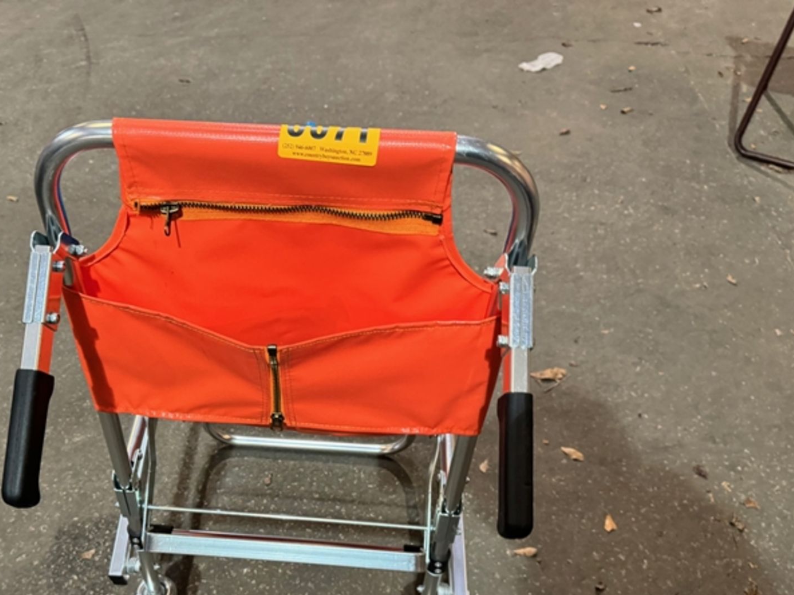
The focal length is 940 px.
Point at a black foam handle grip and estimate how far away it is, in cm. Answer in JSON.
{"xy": [515, 465], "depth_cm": 81.9}
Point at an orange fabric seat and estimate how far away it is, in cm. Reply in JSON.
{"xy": [286, 287], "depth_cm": 98.9}
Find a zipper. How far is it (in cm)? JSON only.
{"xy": [292, 209], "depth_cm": 89.3}
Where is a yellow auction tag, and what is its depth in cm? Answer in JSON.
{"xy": [330, 144], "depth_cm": 82.1}
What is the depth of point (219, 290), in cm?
99.0
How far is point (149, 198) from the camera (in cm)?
89.6
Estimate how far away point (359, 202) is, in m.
0.87
